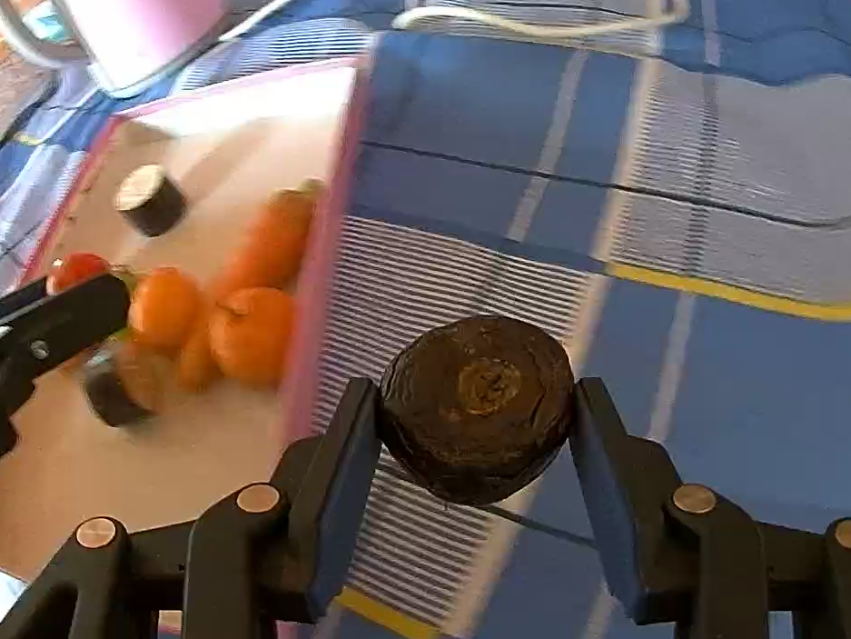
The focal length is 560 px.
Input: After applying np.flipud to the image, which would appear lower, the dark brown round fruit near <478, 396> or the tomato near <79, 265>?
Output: the tomato
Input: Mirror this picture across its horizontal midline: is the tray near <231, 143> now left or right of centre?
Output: left
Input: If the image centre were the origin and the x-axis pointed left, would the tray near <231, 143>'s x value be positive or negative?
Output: positive
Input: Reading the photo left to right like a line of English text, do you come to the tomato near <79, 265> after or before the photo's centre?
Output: before
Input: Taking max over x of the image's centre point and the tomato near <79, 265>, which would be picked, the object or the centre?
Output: the centre
